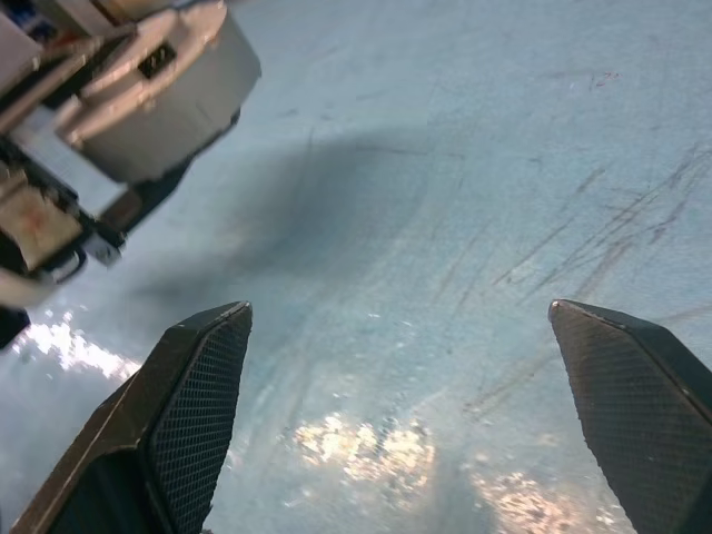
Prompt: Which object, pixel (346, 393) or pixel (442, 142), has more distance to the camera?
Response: pixel (442, 142)

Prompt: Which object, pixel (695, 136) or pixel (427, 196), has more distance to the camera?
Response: pixel (427, 196)

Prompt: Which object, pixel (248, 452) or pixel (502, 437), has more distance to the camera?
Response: pixel (248, 452)

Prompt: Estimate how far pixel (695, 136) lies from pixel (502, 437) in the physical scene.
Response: approximately 4.9 inches

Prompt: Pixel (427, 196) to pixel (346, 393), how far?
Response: approximately 3.7 inches

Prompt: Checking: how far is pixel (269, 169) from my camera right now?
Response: approximately 11.3 inches

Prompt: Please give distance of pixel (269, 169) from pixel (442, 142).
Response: approximately 4.8 inches

